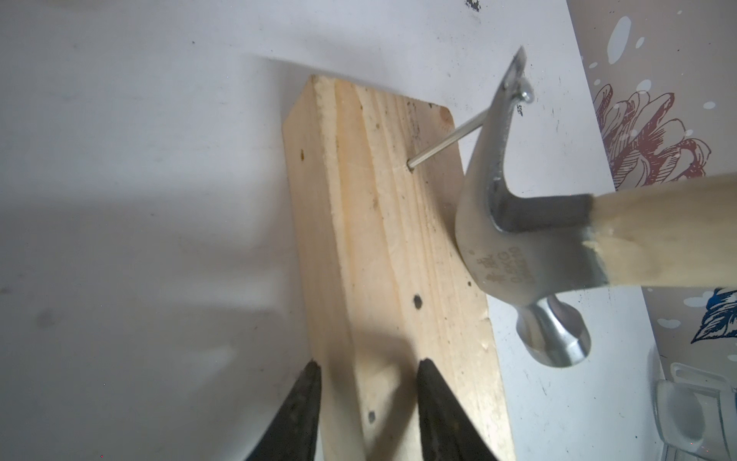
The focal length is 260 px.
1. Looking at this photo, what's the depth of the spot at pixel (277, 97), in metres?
0.12
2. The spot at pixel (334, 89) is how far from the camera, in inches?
4
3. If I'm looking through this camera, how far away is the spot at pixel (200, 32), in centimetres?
11
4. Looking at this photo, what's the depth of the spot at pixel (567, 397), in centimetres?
24
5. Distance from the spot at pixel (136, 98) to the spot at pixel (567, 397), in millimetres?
362
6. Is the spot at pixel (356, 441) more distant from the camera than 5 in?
no
